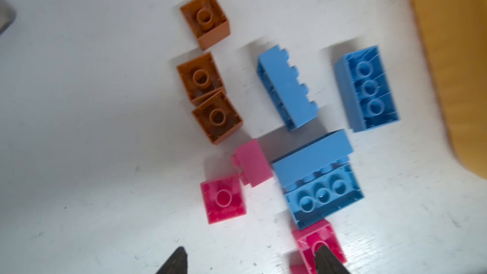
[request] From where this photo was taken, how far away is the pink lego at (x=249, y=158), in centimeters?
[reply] 15.5
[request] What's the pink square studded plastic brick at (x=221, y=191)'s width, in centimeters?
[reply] 3.1
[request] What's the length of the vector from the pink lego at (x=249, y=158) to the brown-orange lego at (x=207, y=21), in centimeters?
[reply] 12.3
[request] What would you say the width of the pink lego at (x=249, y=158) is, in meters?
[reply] 0.021
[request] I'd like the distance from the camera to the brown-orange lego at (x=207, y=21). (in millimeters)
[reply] 181
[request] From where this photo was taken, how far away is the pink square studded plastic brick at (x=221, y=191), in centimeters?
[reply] 16.4
